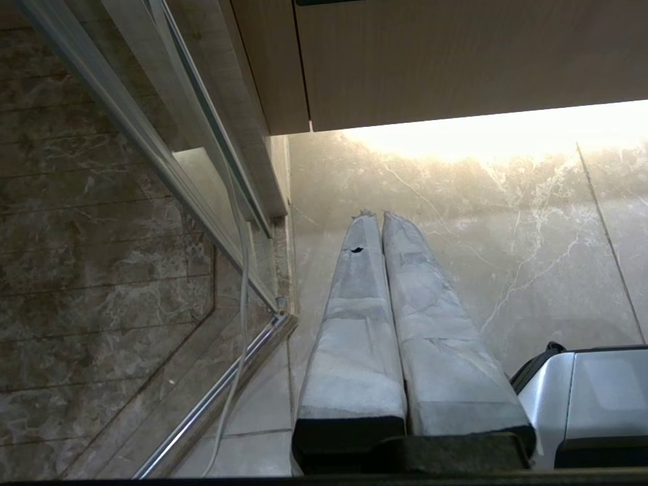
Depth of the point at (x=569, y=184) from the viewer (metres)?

0.798

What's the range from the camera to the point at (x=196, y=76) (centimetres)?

38.3

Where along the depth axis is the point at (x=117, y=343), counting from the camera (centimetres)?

70.4

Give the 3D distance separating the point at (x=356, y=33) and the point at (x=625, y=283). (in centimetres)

62.1

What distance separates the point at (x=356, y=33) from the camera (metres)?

0.468

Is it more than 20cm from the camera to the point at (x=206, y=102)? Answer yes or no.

Yes

